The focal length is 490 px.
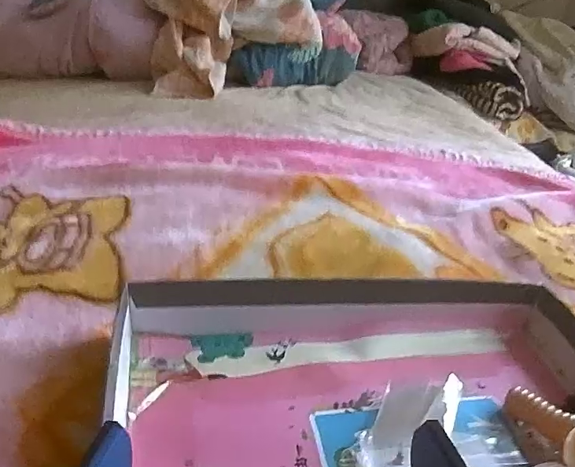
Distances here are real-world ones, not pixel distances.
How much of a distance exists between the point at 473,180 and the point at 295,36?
1.928ft

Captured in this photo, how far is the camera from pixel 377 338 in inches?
11.99

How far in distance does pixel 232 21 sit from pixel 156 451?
0.989 meters

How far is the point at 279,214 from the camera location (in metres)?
0.446

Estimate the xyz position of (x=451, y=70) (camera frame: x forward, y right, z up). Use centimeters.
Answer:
(152.5, 55.5, 57.0)

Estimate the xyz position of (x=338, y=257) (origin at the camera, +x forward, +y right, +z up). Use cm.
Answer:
(39.3, 4.2, -1.9)

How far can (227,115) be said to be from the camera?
0.812 meters

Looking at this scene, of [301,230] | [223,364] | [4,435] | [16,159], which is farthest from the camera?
[16,159]

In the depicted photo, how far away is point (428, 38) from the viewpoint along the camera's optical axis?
5.088 feet

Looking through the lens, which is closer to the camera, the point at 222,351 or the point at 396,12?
the point at 222,351

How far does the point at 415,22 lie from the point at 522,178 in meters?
1.169

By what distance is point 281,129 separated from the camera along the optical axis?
76.3cm

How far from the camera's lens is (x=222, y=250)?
0.380 meters

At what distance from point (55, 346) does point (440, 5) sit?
1765mm

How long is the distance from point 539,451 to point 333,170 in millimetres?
405

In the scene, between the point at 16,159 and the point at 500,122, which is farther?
the point at 500,122

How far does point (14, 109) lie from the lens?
2.619 ft

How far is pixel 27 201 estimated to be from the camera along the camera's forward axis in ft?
1.363

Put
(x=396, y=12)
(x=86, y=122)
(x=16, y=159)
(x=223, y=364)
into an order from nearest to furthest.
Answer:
(x=223, y=364)
(x=16, y=159)
(x=86, y=122)
(x=396, y=12)

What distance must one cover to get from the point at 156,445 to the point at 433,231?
0.348 meters

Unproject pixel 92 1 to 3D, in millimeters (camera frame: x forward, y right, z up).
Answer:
(986, -444, 566)

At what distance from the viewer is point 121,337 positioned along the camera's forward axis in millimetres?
232

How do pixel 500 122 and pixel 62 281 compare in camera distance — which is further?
pixel 500 122
